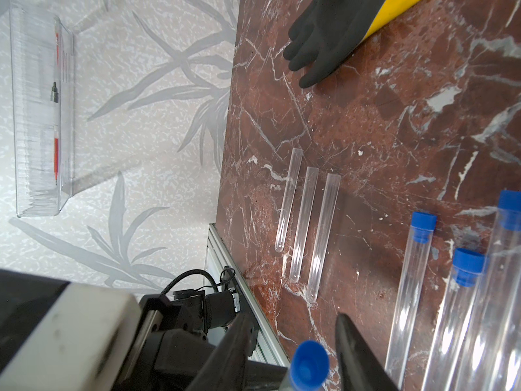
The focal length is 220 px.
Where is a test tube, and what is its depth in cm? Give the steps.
Position in the image: (296, 153)
Endpoints: (277, 251), (298, 148)
Size in the image = √((298 − 277)² + (251 − 148)²) = 105 px
True size ≈ 14.9 cm
Distance = focal length × true size / size in the image = 220 × 14.9 / 105 = 31.2 cm
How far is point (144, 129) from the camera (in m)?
0.57
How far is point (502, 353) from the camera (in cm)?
12.9
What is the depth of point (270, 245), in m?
0.38
